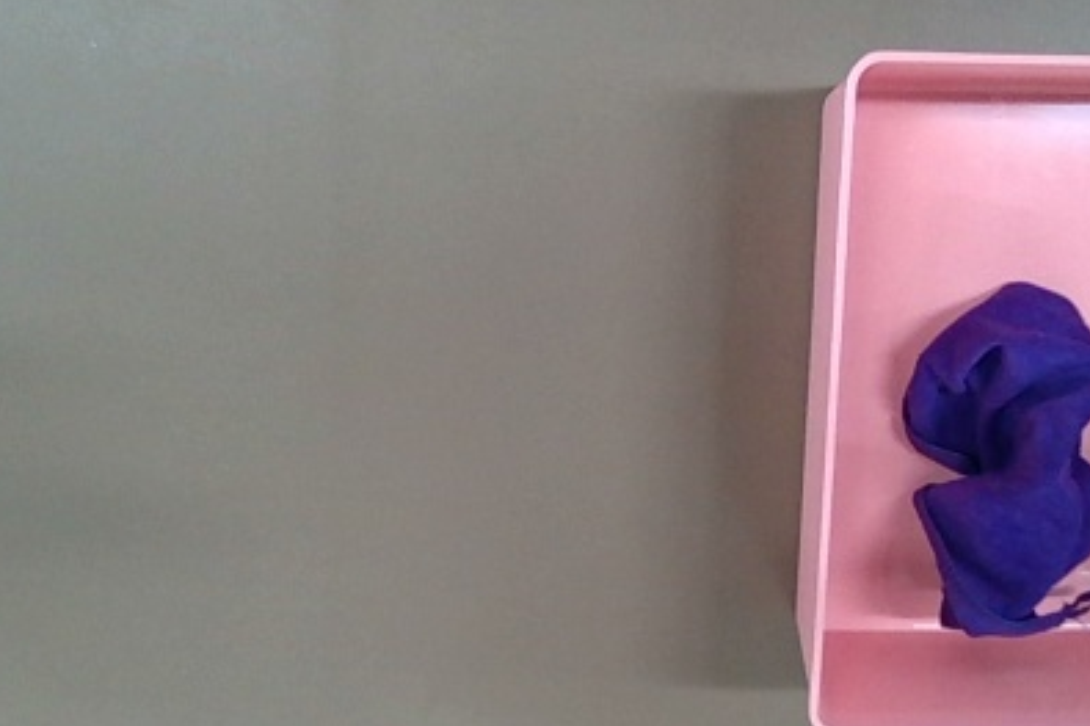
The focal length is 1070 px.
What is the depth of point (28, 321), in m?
0.57
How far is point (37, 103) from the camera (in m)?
0.54
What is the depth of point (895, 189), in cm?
55.2
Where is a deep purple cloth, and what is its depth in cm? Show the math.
Position in the image: (1005, 390)
Edges: (1011, 285), (1011, 633)
Apparent size = 633 - 285 = 348 px
Physical size ≈ 18.0 cm
Depth = focal length × physical size / apparent size = 1070 × 18.0 / 348 = 55.3 cm
